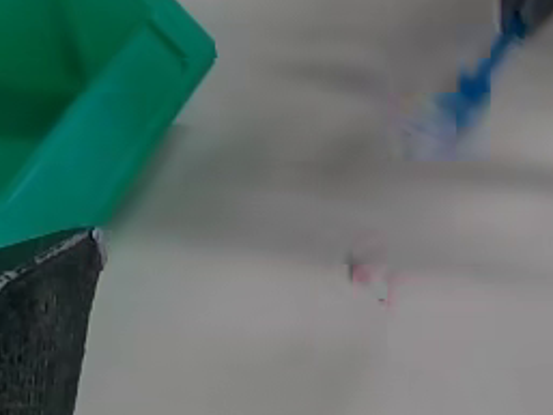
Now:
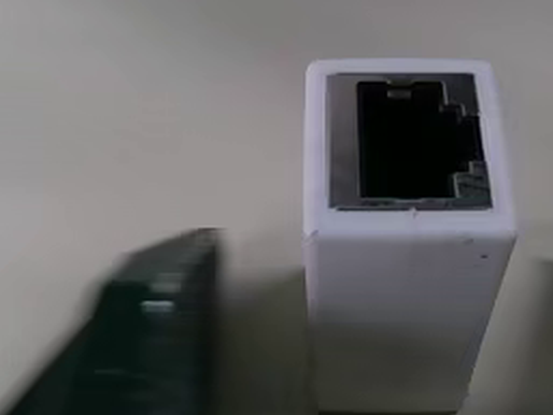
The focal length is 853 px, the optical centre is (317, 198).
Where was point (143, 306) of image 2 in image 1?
on the gripper
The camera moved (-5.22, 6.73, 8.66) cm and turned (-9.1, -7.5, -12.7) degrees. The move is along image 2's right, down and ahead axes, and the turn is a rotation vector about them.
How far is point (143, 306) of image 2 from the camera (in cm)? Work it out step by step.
Same point in image 1: it moves with the camera, so can't triangulate
Depth ≈ 7.9 cm
